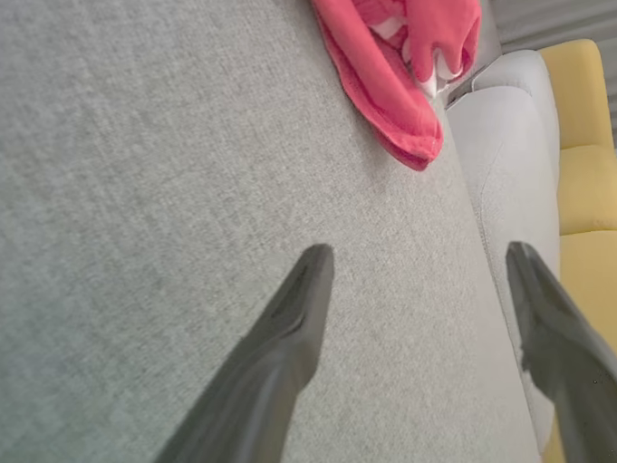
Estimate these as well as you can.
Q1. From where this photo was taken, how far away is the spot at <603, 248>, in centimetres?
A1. The distance between the lens and the spot at <603, 248> is 138.1 cm.

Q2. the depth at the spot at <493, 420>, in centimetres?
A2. The spot at <493, 420> has a depth from the camera of 31.0 cm.

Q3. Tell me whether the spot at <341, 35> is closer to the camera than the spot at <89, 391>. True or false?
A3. False.

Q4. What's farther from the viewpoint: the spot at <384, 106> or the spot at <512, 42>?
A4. In terms of distance to the camera, between the spot at <384, 106> and the spot at <512, 42> the larger belongs to the spot at <512, 42>.

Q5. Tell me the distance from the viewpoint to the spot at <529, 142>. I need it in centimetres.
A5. The spot at <529, 142> lies at roughly 101.7 cm from the camera.

